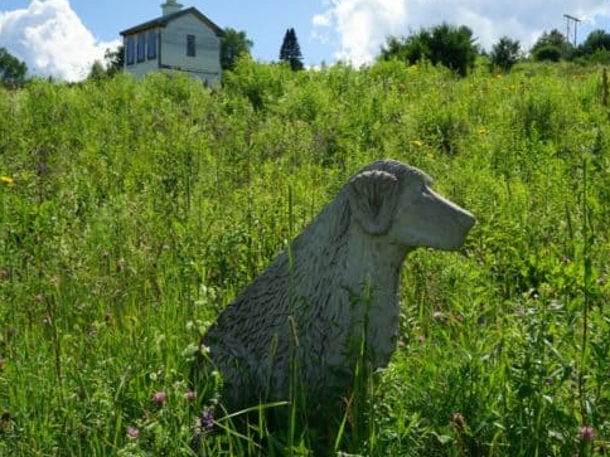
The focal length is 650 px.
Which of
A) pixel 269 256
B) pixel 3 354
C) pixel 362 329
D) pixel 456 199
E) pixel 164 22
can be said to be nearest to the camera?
pixel 362 329

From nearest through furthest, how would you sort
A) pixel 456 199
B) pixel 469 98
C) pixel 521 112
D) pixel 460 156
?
pixel 456 199 → pixel 460 156 → pixel 521 112 → pixel 469 98

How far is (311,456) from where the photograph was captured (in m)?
2.05

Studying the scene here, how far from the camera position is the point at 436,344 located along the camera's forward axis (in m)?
2.74

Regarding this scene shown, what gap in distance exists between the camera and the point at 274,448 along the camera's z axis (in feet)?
7.10

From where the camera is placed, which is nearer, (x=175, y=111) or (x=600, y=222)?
(x=600, y=222)

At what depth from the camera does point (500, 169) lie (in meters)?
6.04

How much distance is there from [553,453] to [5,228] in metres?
3.28

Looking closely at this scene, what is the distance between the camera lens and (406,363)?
8.00 feet

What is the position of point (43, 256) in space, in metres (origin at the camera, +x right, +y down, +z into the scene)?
(-1.57, 0.16, 3.95)

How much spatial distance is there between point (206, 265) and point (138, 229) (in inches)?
46.6

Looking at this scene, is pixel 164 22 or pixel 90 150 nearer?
pixel 90 150

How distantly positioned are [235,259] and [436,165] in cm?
281

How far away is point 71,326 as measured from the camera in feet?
11.0

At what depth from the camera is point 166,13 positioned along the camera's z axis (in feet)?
130

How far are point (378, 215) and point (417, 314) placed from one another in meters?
1.27

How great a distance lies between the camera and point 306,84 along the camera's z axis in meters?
11.9

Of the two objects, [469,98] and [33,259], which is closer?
[33,259]

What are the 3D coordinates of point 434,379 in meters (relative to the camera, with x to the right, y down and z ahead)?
(0.47, 0.55, 2.37)

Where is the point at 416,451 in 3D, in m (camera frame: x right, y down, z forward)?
(0.38, 0.75, 2.20)

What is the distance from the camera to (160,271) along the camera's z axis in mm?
3733

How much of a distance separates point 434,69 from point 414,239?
12.7 metres

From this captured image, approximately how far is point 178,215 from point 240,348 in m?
2.33
